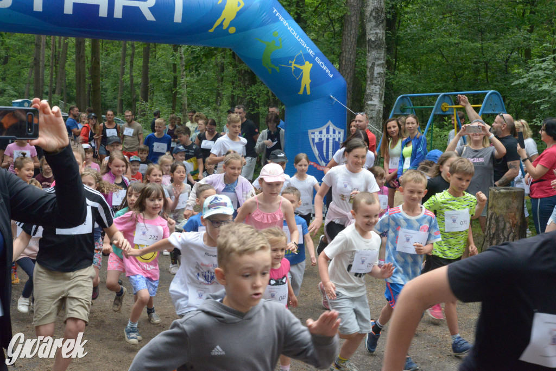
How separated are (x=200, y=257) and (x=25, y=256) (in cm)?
281

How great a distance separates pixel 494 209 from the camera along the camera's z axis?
7.05m

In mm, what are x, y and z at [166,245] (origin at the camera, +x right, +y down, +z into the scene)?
(-892, 480, 4262)

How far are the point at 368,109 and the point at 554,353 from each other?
1059 cm

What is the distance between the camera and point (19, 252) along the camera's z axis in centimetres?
437

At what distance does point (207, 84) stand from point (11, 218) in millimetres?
18505

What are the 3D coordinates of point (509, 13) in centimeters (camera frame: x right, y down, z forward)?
(691, -512, 1594)

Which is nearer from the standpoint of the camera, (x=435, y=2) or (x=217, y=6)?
(x=217, y=6)

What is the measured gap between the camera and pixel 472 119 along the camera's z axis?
828 centimetres

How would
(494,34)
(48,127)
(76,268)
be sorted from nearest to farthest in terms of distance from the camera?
(48,127), (76,268), (494,34)

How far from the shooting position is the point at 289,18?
10.3 meters

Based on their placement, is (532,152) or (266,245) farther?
(532,152)

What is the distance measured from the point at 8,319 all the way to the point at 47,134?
87 centimetres

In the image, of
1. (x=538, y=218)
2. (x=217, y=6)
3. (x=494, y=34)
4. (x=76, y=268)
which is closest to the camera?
(x=76, y=268)

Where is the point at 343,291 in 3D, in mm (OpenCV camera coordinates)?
(564, 915, 4594)

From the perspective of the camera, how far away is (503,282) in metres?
1.56

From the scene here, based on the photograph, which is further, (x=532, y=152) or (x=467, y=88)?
(x=467, y=88)

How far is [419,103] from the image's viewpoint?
691 inches

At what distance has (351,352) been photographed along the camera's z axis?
4598mm

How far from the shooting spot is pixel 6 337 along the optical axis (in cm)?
236

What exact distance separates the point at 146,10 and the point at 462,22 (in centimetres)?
1030

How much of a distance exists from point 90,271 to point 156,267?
113cm

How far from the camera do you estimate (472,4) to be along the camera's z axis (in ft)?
50.6
